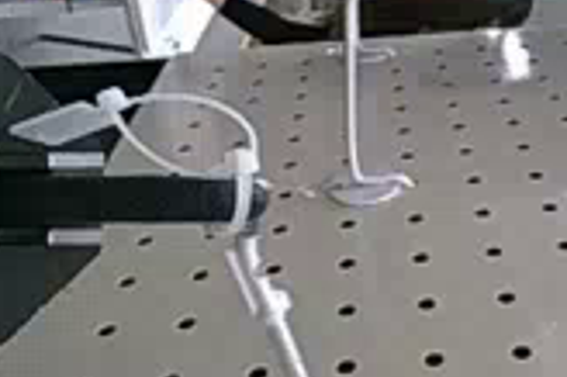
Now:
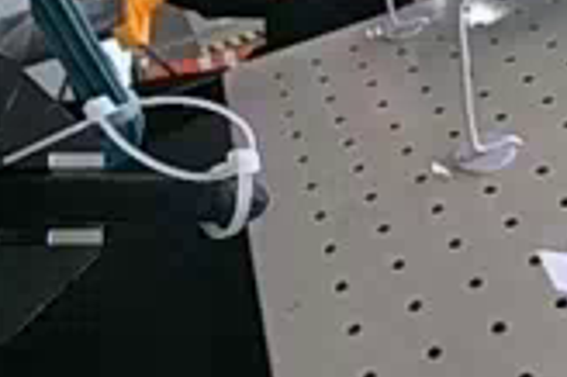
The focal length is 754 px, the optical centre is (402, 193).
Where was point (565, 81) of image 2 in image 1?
[496, 138]
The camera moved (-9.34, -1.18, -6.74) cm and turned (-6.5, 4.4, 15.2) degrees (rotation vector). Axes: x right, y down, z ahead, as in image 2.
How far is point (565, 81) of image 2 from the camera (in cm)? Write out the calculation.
Match in image 1: (496, 138)
Lens distortion: small
Corrected for the turn = (496, 138) rotated by (6.5, -4.4, -15.2) degrees = (410, 37)
Disparity in x = 410 - 565 = -155 px
Pixels from centre = 410 - 402 = 8 px
Depth = (focal length * move right - pixels from centre * move ahead) / disparity = (754 * (-9.34) - 8 * (-6.74)) / (-155) = (-7042.36 - (-53.92)) / (-155) = -6988.44 / (-155) = 45.1 cm
